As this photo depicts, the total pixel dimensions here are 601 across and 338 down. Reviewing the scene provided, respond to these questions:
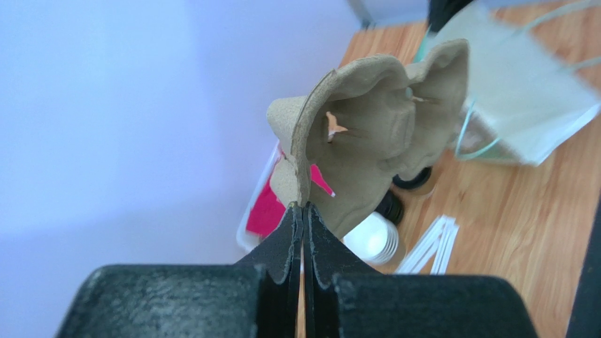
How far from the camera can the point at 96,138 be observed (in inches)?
22.28

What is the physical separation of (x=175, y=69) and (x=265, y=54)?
0.826 feet

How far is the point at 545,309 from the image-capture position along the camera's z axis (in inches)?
18.97

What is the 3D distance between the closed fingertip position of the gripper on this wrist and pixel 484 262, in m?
0.546

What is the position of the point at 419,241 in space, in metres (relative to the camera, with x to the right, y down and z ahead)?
(0.242, 0.146, 0.640)

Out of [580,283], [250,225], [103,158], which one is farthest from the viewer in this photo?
[250,225]

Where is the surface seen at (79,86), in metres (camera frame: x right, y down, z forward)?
(-0.402, -0.152, 0.537)

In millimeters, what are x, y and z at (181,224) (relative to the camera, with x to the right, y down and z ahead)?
(-293, 124, 723)

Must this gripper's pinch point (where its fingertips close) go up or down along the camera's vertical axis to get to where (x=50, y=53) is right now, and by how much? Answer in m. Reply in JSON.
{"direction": "up", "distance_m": 0.216}

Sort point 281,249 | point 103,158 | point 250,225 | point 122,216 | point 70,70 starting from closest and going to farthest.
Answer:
point 281,249, point 70,70, point 103,158, point 122,216, point 250,225

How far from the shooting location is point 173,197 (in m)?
0.697

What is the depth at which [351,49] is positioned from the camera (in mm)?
1032

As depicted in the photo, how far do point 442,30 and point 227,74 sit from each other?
1.664 ft

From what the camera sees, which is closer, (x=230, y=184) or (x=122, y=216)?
(x=122, y=216)

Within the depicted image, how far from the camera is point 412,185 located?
622 mm

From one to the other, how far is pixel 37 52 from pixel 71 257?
36.4 cm

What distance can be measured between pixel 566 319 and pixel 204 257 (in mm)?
736

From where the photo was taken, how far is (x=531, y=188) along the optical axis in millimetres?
561

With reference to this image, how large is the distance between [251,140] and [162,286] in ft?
2.669

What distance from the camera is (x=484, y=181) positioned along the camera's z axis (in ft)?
2.013

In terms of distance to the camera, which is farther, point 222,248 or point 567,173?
point 222,248

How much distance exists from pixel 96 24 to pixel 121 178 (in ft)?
0.941

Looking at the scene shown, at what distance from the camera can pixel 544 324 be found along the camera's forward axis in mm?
476

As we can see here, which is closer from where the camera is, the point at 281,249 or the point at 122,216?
the point at 281,249

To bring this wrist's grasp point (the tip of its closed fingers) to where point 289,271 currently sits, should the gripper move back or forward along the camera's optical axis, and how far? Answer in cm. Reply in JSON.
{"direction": "back", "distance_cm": 7.7}

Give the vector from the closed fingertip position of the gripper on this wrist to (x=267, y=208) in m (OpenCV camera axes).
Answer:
(-0.094, 0.075, 0.639)

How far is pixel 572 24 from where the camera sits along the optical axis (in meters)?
0.639
